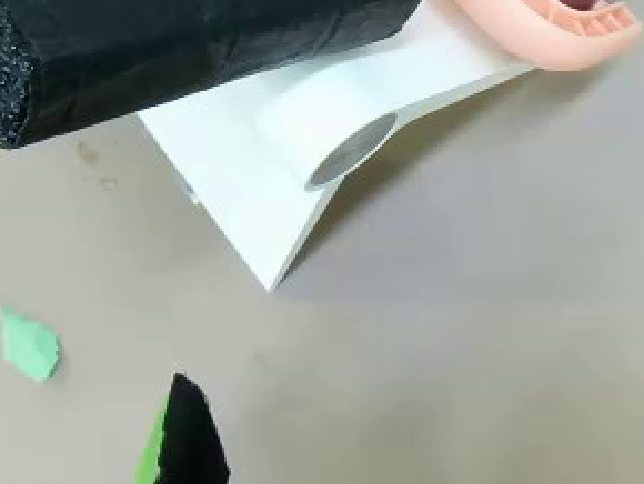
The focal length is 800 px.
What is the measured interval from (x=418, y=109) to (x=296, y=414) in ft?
0.389

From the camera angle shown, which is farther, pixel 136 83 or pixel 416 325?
pixel 416 325

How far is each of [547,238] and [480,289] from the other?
2.5cm

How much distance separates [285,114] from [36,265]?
15.3 cm

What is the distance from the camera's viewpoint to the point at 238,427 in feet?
0.832

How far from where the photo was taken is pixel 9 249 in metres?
0.274

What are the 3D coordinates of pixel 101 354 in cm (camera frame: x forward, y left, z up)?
(26.5, 7.5, -3.9)

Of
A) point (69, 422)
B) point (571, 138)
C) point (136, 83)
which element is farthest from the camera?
point (69, 422)

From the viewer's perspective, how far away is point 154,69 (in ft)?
0.359

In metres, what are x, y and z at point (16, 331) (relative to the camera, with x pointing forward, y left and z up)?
(0.273, 0.109, -0.033)

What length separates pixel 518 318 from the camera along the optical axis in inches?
9.23

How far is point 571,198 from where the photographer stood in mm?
231

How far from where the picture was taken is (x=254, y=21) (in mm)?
119

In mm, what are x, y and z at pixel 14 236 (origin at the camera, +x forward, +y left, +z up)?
(274, 110, 1)

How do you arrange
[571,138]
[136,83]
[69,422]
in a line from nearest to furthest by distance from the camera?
[136,83] < [571,138] < [69,422]

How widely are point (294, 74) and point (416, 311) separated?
0.355ft

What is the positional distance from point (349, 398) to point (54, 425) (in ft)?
0.350

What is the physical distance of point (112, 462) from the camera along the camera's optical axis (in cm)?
26.4

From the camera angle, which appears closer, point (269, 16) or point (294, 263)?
point (269, 16)

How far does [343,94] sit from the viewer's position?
15.2 cm

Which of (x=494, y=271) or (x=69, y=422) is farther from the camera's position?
(x=69, y=422)

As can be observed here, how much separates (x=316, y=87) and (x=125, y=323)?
14.0 cm

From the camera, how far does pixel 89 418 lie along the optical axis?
26.6 centimetres
